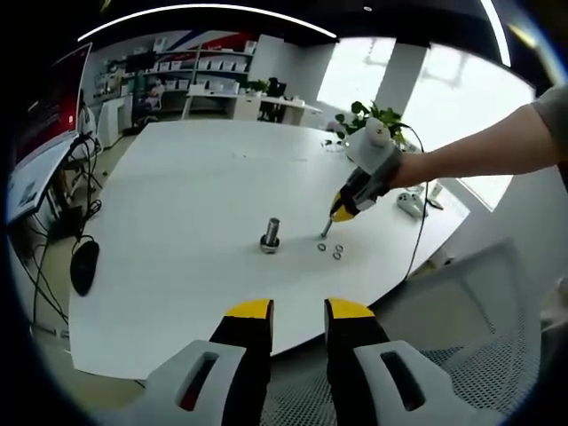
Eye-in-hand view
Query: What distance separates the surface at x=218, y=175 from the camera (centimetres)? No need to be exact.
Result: Approximately 51 centimetres.
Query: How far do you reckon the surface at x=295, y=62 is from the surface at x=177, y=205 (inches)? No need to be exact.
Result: Approximately 262 inches.
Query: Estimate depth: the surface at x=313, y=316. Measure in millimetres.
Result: Approximately 268 millimetres.
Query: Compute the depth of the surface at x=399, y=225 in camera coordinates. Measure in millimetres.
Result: Approximately 561 millimetres.
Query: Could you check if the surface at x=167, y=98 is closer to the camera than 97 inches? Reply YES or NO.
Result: NO.
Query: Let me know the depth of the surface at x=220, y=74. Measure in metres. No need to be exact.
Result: Approximately 4.34 metres.
